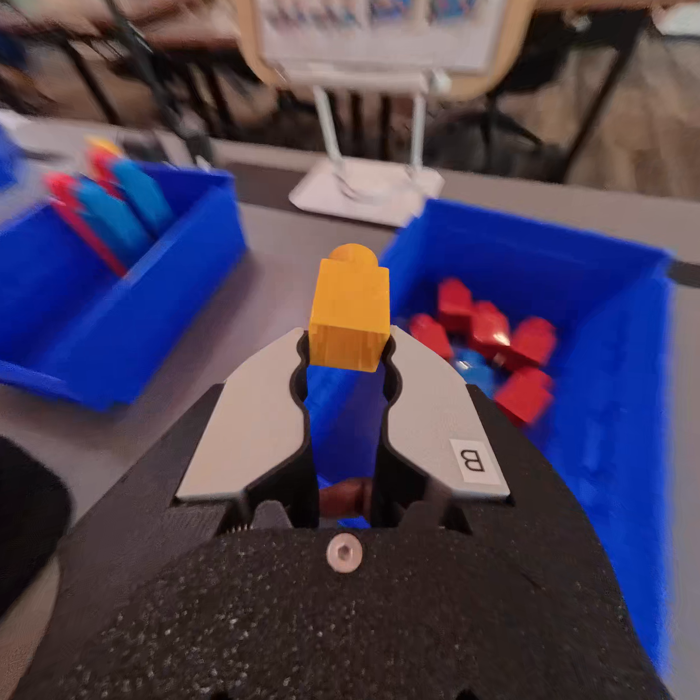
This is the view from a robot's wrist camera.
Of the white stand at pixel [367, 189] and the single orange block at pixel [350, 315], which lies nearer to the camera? single orange block
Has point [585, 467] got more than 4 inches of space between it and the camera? yes
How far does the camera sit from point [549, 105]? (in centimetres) 222.4
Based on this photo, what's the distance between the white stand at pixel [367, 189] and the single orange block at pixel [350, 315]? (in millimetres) 446
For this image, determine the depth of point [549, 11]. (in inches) 41.1
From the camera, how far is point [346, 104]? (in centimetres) 254.3
